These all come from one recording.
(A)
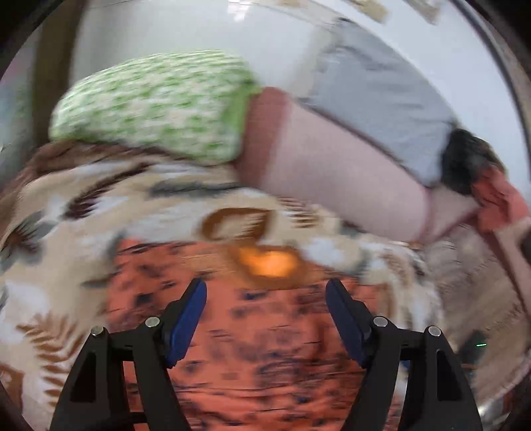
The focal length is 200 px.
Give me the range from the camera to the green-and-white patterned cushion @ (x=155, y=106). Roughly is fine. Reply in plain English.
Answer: From where the picture was taken, the green-and-white patterned cushion @ (x=155, y=106) is about 30 centimeters away.
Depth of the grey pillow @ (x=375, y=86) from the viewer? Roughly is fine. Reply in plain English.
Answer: The depth of the grey pillow @ (x=375, y=86) is 44 centimeters.
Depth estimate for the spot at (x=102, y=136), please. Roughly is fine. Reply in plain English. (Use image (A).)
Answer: Measured from the camera, the spot at (x=102, y=136) is 29 centimeters away.
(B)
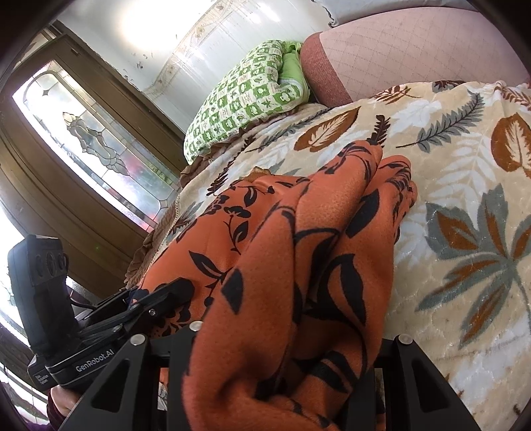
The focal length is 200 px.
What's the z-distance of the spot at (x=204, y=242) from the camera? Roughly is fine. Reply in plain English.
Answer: The depth of the spot at (x=204, y=242) is 18 centimeters.
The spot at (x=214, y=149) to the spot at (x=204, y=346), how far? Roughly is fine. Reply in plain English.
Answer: The spot at (x=204, y=346) lies at a distance from the spot at (x=214, y=149) of about 57 centimeters.
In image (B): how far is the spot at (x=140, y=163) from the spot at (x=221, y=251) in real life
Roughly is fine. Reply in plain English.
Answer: The estimated distance from the spot at (x=140, y=163) to the spot at (x=221, y=251) is 103 centimeters.
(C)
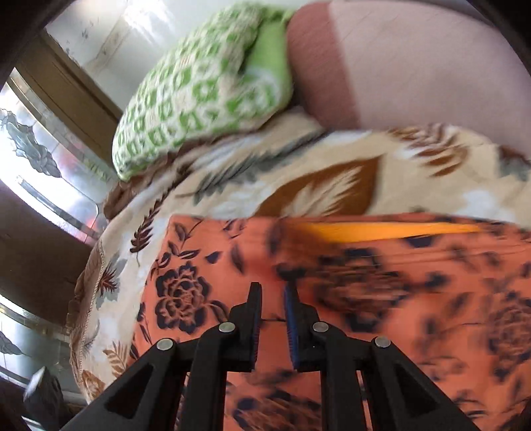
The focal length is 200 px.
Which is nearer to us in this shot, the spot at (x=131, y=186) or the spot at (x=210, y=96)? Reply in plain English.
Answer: Comparing how far the spot at (x=131, y=186) and the spot at (x=210, y=96) are from the camera, the nearer is the spot at (x=210, y=96).
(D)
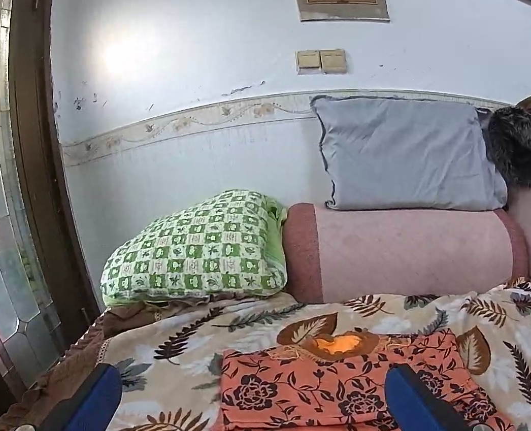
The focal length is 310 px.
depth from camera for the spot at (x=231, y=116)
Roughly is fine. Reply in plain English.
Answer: The range from the camera to the spot at (x=231, y=116) is 105 centimeters.
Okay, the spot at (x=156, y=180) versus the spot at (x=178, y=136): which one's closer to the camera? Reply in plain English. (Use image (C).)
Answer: In the comparison between the spot at (x=156, y=180) and the spot at (x=178, y=136), the closer to the camera is the spot at (x=178, y=136).
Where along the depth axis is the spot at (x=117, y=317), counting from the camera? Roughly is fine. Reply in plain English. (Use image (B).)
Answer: Seen from the camera, the spot at (x=117, y=317) lies at a depth of 10 centimeters.
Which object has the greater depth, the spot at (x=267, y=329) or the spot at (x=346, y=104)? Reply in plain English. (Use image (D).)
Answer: Of the spot at (x=267, y=329) and the spot at (x=346, y=104), the one farther from the camera is the spot at (x=346, y=104).
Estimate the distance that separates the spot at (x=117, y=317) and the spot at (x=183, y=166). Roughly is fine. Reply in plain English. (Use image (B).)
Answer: distance from the spot at (x=117, y=317) to the spot at (x=183, y=166) is roughly 114 centimeters
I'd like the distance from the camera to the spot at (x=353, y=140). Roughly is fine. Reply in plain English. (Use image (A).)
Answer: Looking through the camera, the spot at (x=353, y=140) is about 51 centimeters away.
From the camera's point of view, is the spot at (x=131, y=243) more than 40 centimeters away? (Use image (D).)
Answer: yes
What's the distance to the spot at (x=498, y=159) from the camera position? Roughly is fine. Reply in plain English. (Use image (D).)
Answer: Along the camera's viewing axis, the spot at (x=498, y=159) is 87 centimeters out.
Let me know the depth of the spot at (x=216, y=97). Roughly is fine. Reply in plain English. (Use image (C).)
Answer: The spot at (x=216, y=97) lies at roughly 21 centimeters from the camera.
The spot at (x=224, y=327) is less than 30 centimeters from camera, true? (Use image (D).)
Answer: no
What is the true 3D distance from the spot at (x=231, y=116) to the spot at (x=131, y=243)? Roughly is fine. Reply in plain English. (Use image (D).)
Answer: The direct distance between the spot at (x=231, y=116) and the spot at (x=131, y=243) works out to 54 centimeters.
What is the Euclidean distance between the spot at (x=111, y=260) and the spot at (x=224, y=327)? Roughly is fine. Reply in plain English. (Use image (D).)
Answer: The vector from the spot at (x=111, y=260) to the spot at (x=224, y=327) has a length of 41 centimeters.
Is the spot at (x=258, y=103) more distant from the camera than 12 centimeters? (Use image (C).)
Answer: yes
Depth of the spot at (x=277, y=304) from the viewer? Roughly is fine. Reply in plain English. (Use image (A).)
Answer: From where the picture was taken, the spot at (x=277, y=304) is about 28 centimeters away.
